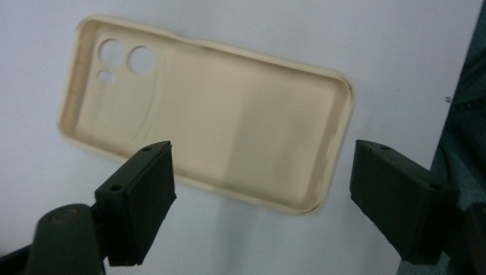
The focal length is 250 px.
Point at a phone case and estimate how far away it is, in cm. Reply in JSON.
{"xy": [206, 114], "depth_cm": 15.4}
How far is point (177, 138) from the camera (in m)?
0.157
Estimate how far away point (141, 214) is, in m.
0.072
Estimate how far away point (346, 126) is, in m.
0.144
